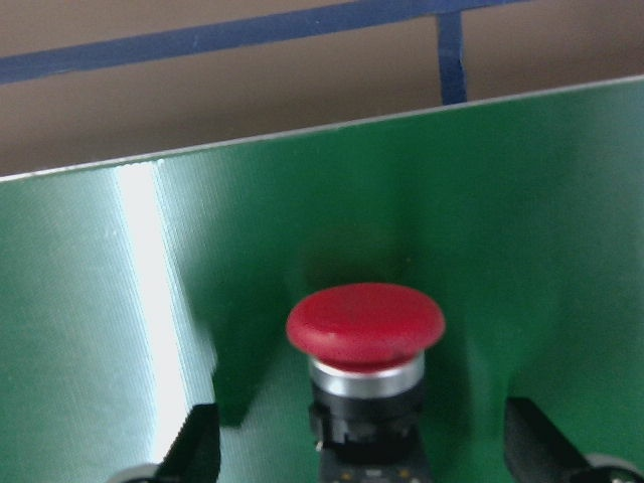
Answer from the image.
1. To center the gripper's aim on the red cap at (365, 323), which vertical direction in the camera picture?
Up
